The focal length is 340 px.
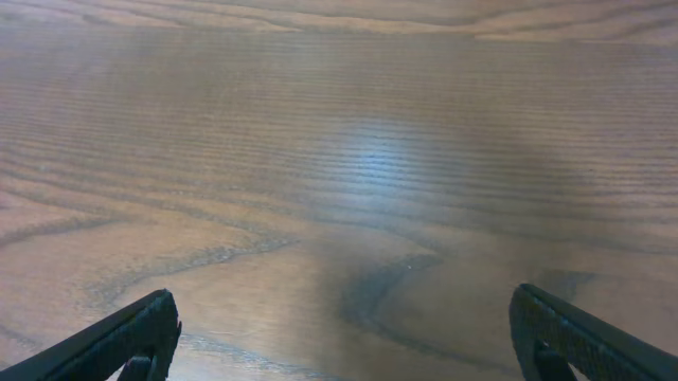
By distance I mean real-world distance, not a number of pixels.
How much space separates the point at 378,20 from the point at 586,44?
15.6 centimetres

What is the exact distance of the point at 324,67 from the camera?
0.844ft

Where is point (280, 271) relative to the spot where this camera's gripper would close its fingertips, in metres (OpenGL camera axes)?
(-0.030, -0.010, -0.091)

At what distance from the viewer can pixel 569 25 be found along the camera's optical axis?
263mm

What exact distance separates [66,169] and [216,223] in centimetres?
11.7

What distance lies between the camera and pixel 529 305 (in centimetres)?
8.2

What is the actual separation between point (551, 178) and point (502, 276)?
7.1cm

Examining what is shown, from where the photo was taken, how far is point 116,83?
0.264m

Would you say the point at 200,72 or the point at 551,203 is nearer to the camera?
the point at 551,203

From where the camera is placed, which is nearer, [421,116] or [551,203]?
[551,203]

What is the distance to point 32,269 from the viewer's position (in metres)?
0.195

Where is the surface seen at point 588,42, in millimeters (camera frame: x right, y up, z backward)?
(188, 109, -253)

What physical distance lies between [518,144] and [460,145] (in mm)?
36

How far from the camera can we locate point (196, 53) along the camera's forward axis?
274mm

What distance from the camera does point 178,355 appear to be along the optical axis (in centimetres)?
16.9

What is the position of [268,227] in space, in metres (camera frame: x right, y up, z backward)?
(-0.039, -0.022, -0.199)

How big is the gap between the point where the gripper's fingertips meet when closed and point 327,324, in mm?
84

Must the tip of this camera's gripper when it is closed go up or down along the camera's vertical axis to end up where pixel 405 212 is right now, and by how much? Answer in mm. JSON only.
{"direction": "up", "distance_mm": 22}

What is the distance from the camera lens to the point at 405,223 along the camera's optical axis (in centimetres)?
19.5

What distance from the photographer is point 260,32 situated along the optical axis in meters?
0.281

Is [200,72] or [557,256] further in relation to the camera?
[200,72]

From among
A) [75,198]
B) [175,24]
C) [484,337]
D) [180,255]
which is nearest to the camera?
[484,337]

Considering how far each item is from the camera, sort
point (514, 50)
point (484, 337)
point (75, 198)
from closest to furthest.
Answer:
point (484, 337)
point (75, 198)
point (514, 50)

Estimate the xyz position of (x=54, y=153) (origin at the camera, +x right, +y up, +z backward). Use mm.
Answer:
(-193, 24, -234)

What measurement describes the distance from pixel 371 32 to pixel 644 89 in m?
0.194

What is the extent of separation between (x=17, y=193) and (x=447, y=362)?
0.277 m

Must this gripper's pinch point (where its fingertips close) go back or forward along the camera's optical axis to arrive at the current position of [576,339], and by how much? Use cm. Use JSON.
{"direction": "back", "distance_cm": 2.8}
